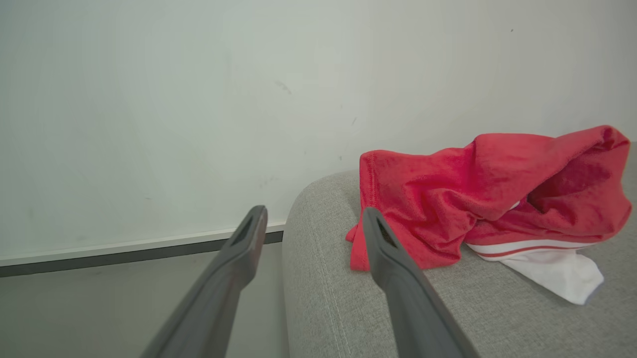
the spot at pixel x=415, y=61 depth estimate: 0.53m
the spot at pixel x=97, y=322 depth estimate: 0.51m
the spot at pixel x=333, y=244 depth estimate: 0.26m
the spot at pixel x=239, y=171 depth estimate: 0.59m
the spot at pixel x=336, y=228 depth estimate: 0.27m
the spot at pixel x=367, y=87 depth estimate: 0.54m
